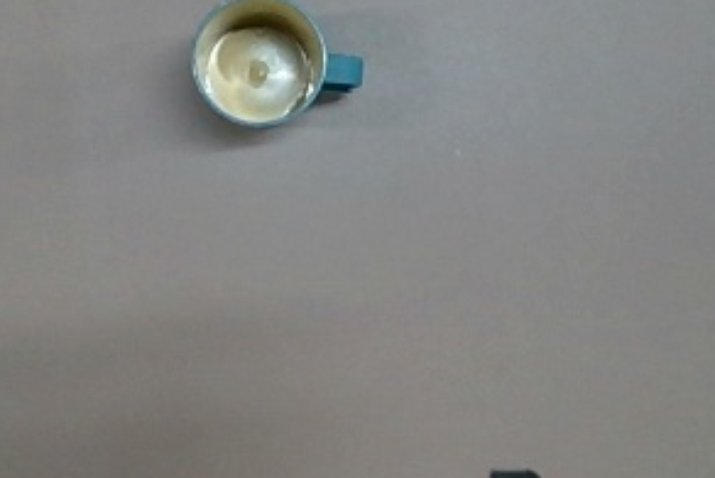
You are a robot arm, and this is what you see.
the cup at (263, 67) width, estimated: 9.2 centimetres.
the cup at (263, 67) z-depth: 66.5 centimetres.
